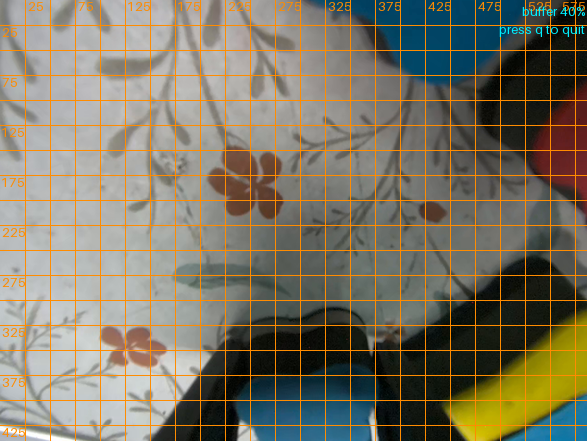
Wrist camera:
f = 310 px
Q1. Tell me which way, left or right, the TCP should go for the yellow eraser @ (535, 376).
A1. right

